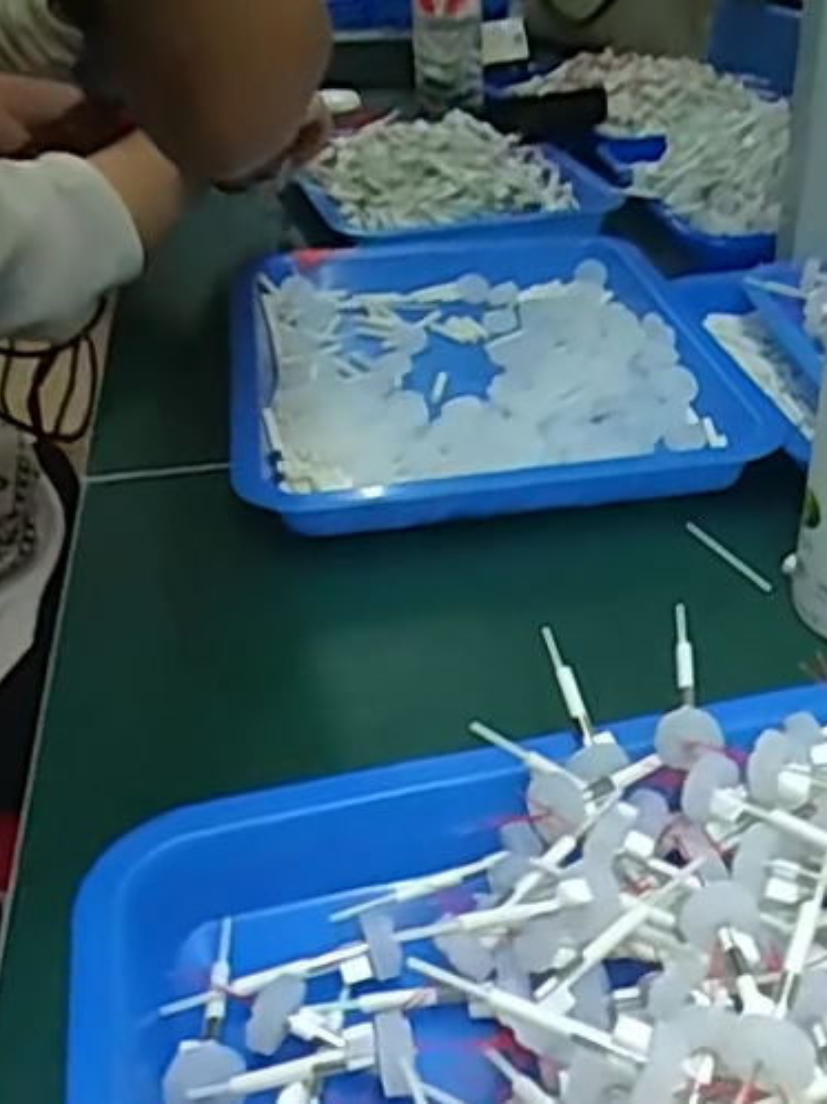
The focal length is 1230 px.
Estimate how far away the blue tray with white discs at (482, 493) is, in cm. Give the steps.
Opposite edges: (229, 465), (780, 420)
Physical span ≈ 32.1 cm
Apparent span = √((780 − 229)² + (465 − 420)²) = 553 px
Depth = focal length × physical span / apparent span = 1230 × 32.1 / 553 = 71.4 cm
